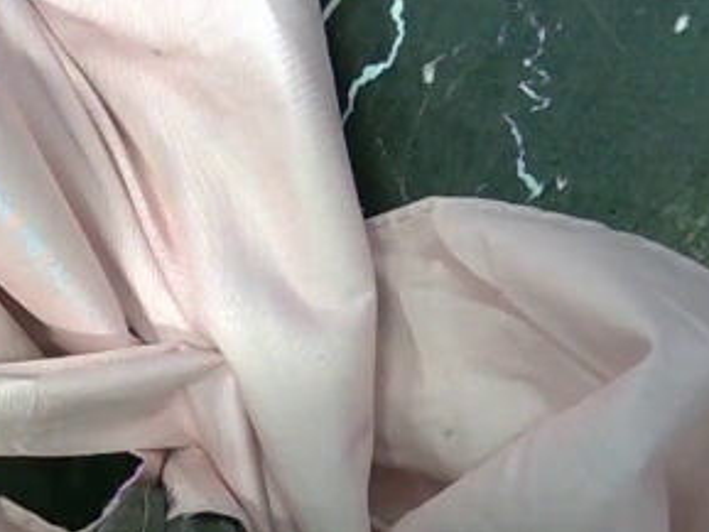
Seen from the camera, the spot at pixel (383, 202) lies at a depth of 14.3 cm.
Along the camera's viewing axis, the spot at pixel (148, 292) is 13.9 cm out.
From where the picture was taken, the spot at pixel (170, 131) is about 13.9 cm away.
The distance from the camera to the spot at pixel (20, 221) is 14.0 cm.
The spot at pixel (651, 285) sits 11.7 cm from the camera.
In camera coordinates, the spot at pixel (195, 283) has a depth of 13.6 cm.
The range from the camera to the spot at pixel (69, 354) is 14.2 cm.
